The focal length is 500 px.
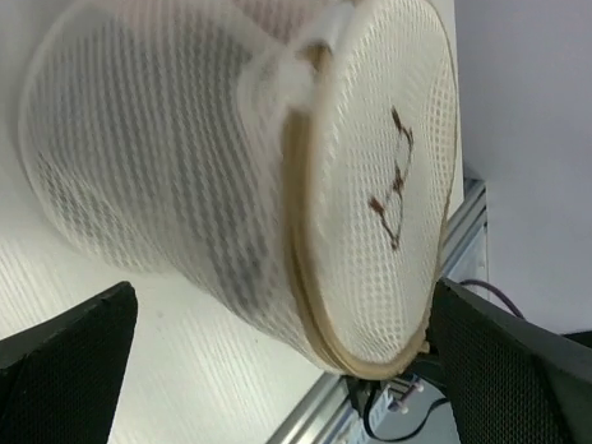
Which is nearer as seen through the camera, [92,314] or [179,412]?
[92,314]

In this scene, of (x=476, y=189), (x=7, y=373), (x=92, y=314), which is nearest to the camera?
(x=7, y=373)

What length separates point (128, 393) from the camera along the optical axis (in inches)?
11.34

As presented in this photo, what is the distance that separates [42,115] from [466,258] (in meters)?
0.642

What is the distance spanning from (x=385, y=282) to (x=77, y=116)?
14.0cm

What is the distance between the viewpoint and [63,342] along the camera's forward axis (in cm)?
9.8

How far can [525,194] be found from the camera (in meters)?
0.724

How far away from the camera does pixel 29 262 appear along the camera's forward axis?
0.232 meters

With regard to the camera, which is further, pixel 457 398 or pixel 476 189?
pixel 476 189

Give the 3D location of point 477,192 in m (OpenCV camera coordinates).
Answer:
(0.267, -0.044, 0.740)

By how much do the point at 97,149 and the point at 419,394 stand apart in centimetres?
56.8

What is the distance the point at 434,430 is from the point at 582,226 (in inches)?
14.22

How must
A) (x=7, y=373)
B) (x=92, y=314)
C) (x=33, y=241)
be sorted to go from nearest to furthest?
(x=7, y=373) → (x=92, y=314) → (x=33, y=241)

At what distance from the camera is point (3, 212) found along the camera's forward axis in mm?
220

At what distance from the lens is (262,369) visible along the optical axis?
1.272ft

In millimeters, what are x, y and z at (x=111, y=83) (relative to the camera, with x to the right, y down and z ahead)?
(-69, -52, 187)

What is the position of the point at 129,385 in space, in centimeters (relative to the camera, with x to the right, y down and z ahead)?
(-9.7, 9.6, 28.8)

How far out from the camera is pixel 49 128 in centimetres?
20.9

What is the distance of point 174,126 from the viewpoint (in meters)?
0.172

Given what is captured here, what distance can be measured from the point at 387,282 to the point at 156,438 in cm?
20.0

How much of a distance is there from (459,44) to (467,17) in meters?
0.034

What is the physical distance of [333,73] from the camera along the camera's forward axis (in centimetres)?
15.3
